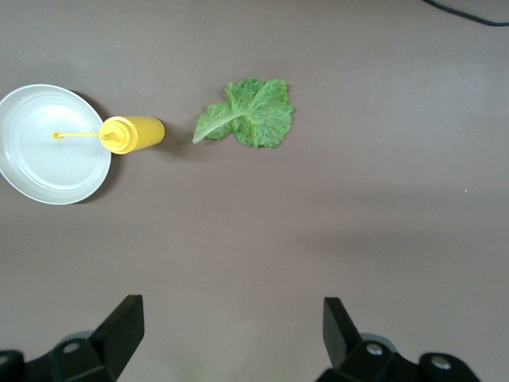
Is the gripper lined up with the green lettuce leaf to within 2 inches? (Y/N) N
